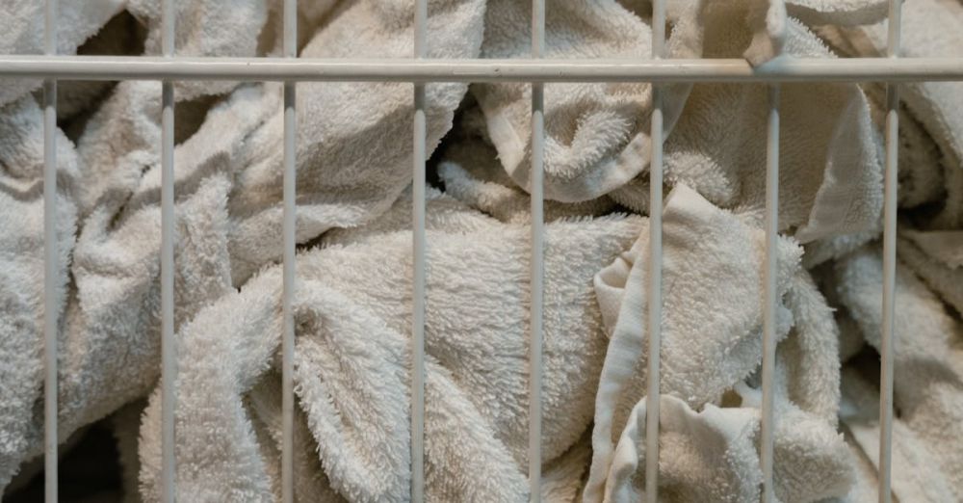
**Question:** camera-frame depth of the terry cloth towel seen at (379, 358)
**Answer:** 720 mm

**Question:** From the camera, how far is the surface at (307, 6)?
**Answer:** 786 mm

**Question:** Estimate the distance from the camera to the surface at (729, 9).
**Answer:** 724 mm

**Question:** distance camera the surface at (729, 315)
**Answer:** 723 mm

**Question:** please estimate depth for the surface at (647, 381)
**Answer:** 723 mm

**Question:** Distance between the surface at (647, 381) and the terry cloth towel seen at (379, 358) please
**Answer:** 125 mm

